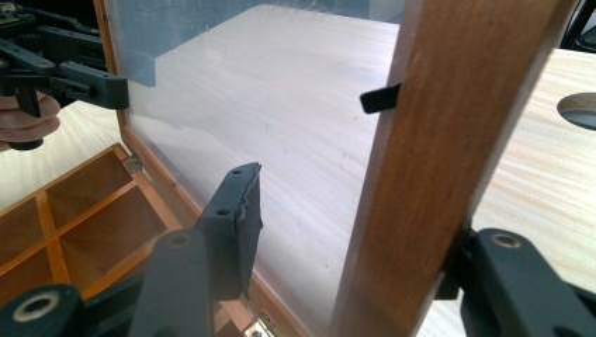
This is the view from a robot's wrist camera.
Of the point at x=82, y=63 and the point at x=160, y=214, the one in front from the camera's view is the point at x=160, y=214.
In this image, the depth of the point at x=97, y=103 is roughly 0.202 m.
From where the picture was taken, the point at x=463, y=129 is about 0.049 m away.
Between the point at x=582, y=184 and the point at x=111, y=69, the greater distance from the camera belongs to the point at x=111, y=69.
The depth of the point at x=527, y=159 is 0.219 m.
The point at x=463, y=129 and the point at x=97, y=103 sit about 0.224 m from each other.
